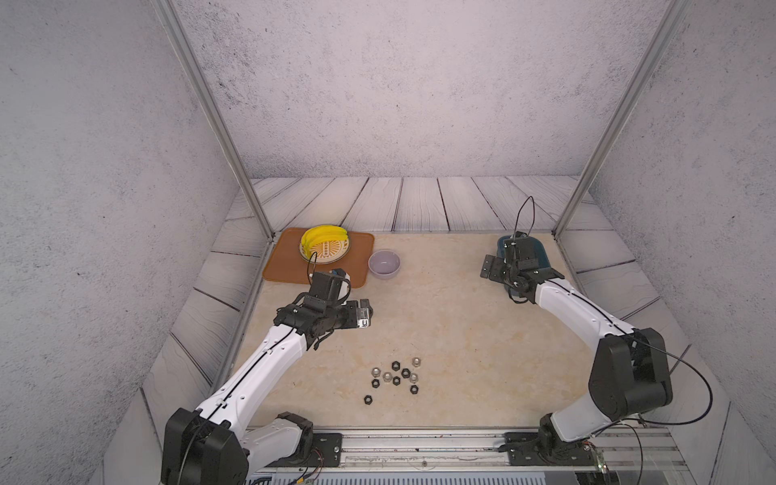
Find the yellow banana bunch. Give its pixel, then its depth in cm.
(311, 236), 115.1 cm
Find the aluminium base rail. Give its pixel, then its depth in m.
(475, 447), 0.757 m
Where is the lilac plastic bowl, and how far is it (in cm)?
(383, 264), 109.0 cm
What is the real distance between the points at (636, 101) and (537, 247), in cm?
50.3
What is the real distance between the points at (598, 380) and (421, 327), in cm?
55.3
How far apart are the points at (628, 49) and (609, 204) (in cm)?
42.3
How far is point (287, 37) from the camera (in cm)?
76.8
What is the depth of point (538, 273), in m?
0.657
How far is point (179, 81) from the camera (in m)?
0.779
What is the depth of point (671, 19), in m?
0.720
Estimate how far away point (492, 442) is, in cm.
77.6
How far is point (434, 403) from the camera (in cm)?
82.2
